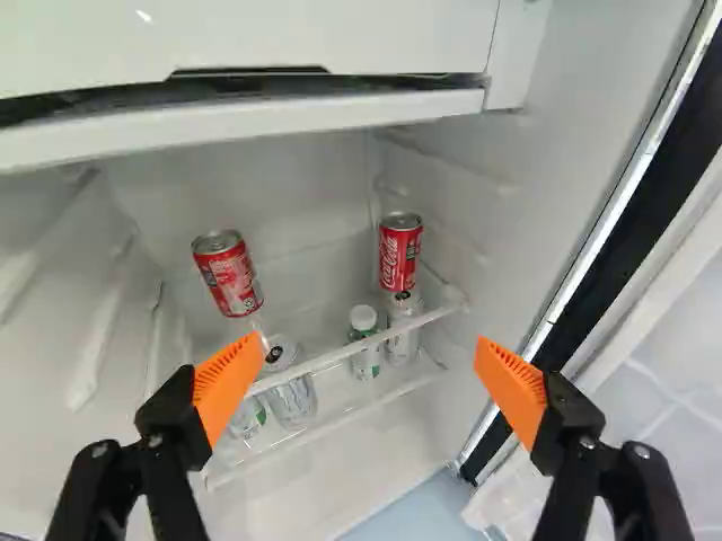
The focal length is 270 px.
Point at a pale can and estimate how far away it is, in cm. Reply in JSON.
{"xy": [402, 228], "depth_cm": 33.4}
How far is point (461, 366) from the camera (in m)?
0.447
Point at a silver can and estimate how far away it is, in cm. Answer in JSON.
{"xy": [404, 304], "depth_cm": 40.6}
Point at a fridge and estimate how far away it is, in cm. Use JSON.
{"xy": [490, 118], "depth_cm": 26.5}
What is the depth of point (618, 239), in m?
0.213
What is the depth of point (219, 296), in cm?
33.0
